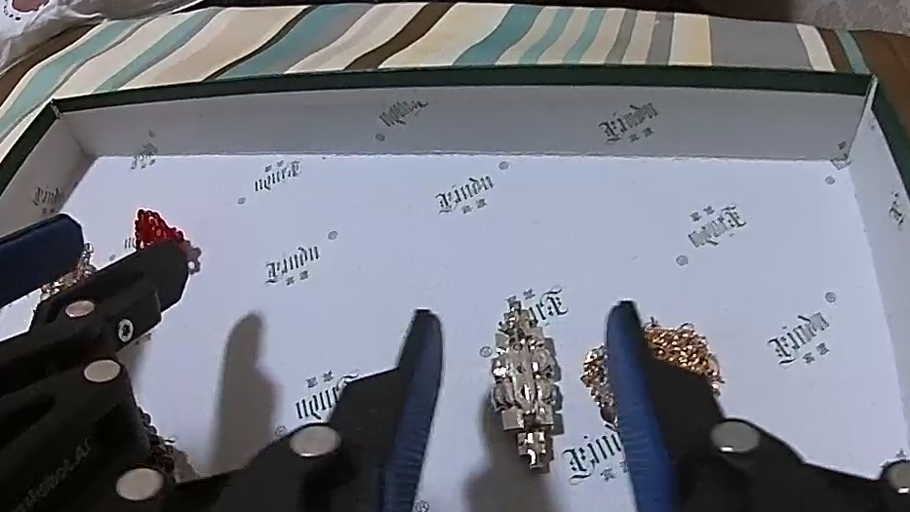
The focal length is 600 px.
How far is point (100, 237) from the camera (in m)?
0.195
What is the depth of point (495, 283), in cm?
16.5
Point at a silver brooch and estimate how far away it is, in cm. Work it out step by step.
Position in the image: (526, 375)
Edges: (493, 385), (558, 385)
Size in pixels = 558 - 493 = 65 px
Real size ≈ 1.6 cm
Depth = focal length · real size / size in pixels = 600 · 1.6 / 65 = 14.8 cm
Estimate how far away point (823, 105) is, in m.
0.165
